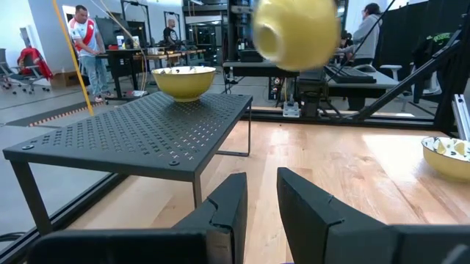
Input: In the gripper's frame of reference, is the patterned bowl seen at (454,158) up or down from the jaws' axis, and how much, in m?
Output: down: 0.116 metres
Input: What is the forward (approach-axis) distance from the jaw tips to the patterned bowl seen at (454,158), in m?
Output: ~0.258 metres
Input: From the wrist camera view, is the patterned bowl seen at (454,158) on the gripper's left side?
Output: no
